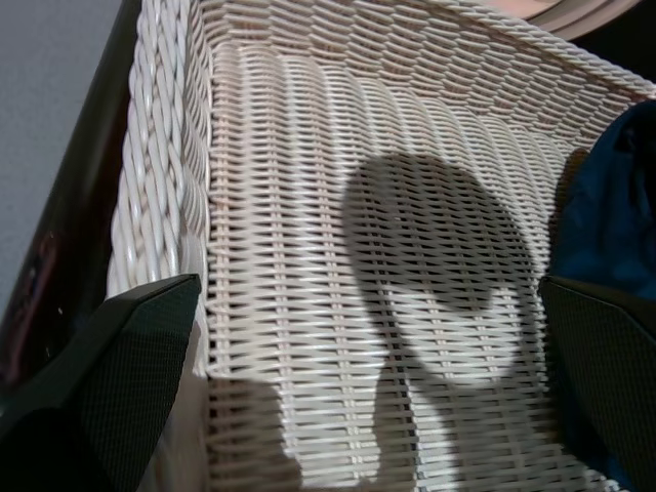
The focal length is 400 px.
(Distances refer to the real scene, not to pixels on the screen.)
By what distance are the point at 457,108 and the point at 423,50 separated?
53mm

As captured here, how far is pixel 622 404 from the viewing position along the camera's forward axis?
0.08 meters

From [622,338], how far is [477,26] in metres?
0.24

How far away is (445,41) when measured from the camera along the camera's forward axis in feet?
0.84

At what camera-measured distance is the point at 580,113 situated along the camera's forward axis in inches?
12.37

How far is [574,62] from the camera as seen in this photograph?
28.0 centimetres

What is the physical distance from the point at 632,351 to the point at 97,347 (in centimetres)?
9.9

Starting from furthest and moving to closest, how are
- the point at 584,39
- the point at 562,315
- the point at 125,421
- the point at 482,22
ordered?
the point at 584,39 → the point at 482,22 → the point at 562,315 → the point at 125,421

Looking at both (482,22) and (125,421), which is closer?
(125,421)

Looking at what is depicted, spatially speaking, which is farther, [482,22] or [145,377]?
[482,22]

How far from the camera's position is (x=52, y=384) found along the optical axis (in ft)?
0.20

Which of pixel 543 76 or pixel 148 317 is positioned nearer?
pixel 148 317

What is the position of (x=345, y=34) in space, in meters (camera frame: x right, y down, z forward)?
(0.013, -0.132, 0.242)

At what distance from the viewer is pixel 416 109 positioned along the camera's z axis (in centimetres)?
27.3

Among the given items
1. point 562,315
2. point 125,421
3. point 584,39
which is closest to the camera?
point 125,421

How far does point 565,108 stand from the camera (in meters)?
0.31

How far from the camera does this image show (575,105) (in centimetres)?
30.8

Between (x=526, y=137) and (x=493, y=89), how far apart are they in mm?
47

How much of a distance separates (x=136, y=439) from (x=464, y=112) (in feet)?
0.95

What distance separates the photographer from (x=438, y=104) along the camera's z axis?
284mm

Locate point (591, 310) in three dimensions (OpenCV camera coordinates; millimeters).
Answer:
(59, 13, 88)

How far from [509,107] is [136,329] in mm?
309

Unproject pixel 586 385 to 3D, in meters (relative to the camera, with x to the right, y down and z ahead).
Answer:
(0.059, 0.030, 0.089)
